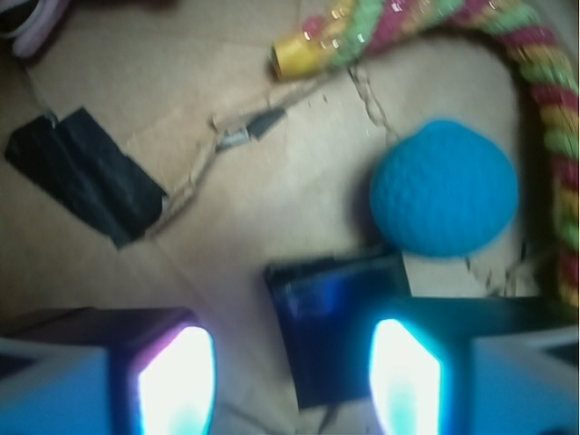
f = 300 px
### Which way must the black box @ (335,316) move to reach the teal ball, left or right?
right

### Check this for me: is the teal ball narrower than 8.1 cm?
Yes

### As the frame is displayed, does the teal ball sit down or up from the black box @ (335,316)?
up

